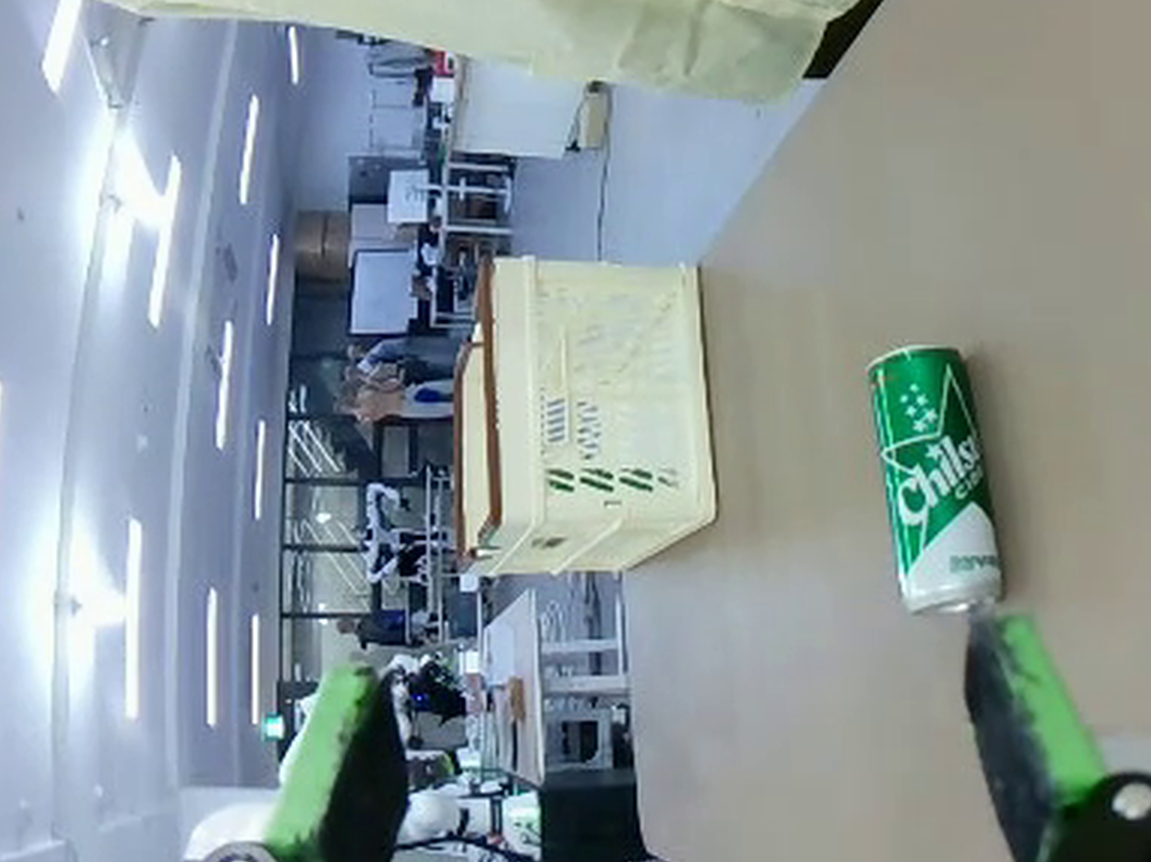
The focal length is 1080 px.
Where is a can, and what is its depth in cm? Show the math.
Pixel: (918, 385)
Edge pixels: (916, 350), (955, 608)
Span in pixels = √((955 − 916)² + (608 − 350)²) = 261 px
True span ≈ 13.3 cm
Depth = focal length × true span / span in pixels = 1080 × 13.3 / 261 = 55.0 cm
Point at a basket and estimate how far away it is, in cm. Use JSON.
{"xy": [584, 458], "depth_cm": 94.4}
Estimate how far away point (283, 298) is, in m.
4.939
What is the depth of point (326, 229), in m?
4.925
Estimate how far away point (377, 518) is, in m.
5.096
